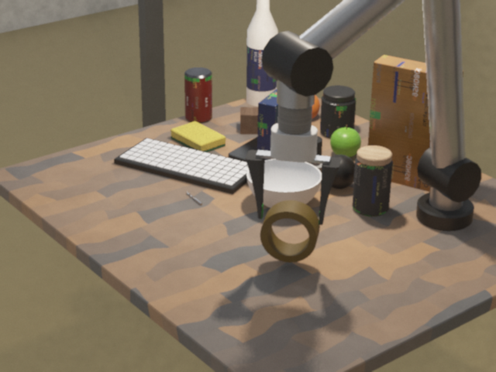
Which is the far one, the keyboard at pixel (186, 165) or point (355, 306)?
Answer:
keyboard at pixel (186, 165)
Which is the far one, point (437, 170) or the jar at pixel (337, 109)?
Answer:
jar at pixel (337, 109)
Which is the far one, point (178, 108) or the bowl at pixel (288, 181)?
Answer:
point (178, 108)
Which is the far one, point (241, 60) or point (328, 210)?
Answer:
point (241, 60)
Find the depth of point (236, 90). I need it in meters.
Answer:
4.78
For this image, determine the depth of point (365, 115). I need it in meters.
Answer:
4.53
